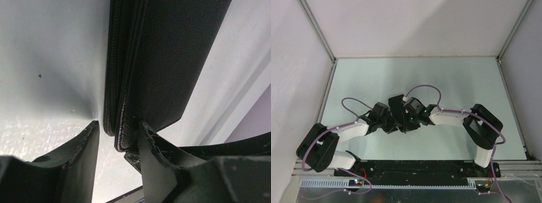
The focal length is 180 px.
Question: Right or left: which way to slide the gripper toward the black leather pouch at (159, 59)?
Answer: For the black leather pouch at (159, 59), it's right.

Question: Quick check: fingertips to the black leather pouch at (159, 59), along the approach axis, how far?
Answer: That'd be 3.4 cm.

